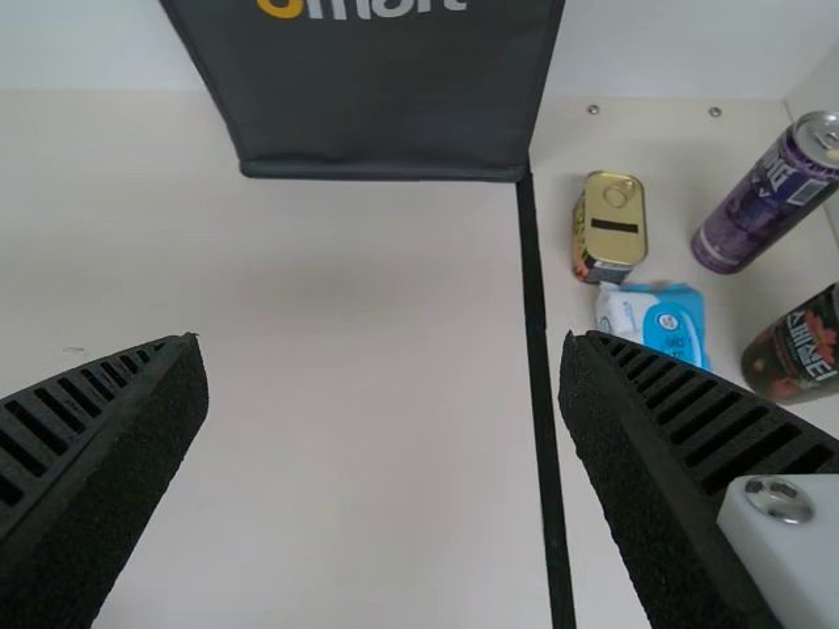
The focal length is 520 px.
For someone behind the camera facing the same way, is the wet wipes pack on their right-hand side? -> yes
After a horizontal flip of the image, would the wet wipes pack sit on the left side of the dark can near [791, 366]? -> no
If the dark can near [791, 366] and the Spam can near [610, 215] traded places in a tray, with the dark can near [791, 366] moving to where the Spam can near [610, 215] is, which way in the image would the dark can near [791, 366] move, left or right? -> left
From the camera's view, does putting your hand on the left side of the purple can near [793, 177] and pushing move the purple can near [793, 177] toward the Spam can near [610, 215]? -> no
